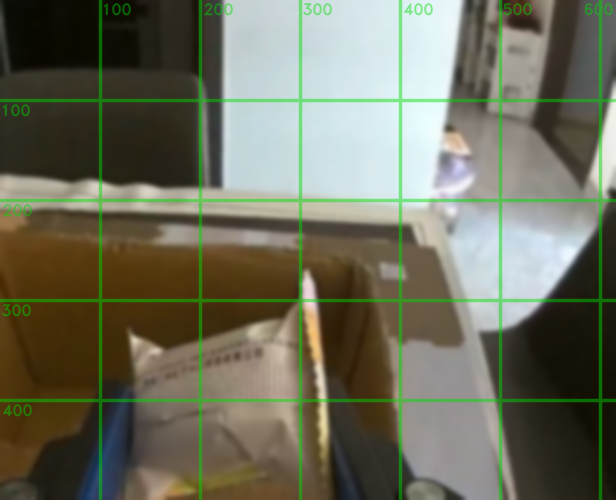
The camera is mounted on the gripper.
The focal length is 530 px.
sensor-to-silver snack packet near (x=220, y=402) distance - 0.099 m.
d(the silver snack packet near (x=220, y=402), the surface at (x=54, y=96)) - 0.778 m.
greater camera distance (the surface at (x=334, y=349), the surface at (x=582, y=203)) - The surface at (x=582, y=203).
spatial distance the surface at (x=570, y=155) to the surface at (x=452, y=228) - 1.383 m.
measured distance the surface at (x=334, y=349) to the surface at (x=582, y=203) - 2.559 m.
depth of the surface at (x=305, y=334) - 0.110 m.
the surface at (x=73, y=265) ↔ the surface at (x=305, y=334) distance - 0.234 m.
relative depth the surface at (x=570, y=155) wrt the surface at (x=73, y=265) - 2.606 m.
